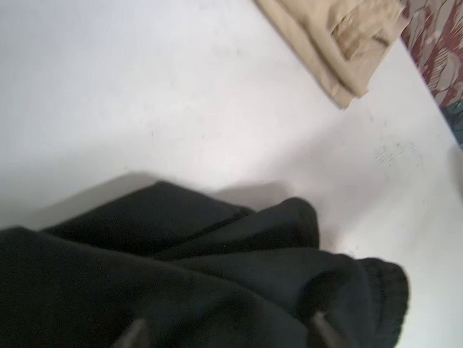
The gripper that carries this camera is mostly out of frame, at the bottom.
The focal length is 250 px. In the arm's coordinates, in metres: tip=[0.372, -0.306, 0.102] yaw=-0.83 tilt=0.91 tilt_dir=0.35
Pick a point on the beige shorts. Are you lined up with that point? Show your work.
Beige shorts: at (325, 24)
Going straight down, the gripper lands at: (169, 310)
Offset right in the image ≈ 0.163 m
Offset up in the image ≈ 0.298 m
Image right, in the arm's axes = (cos(yaw), sin(yaw)) = (cos(-0.83), sin(-0.83)) = (0.675, -0.738)
Image up, in the arm's axes = (-sin(yaw), cos(yaw)) = (0.738, 0.675)
Move = offset right × image right + offset up × image up = 0.163 × (0.675, -0.738) + 0.298 × (0.738, 0.675) = (0.330, 0.081) m
Goal = tip + move = (0.372, -0.306) + (0.330, 0.081) = (0.702, -0.225) m
Length of the move = √(0.330² + 0.081²) = 0.340 m
Lined up (within 0.02 m)? 0.340 ≥ 0.02, so no
